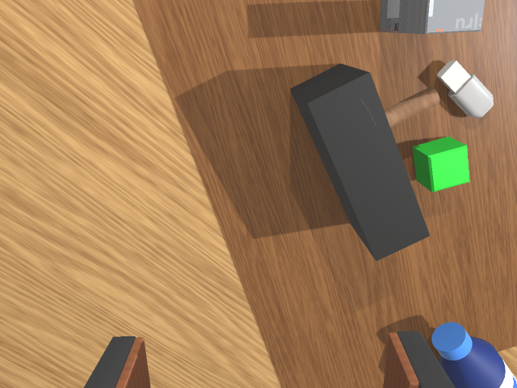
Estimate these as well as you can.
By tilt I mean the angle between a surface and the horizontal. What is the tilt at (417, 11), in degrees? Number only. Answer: 90
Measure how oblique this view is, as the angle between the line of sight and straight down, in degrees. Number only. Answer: 22
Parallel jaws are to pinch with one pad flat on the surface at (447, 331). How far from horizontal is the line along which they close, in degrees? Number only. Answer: 0
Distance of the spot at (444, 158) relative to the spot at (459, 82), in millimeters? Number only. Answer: 57
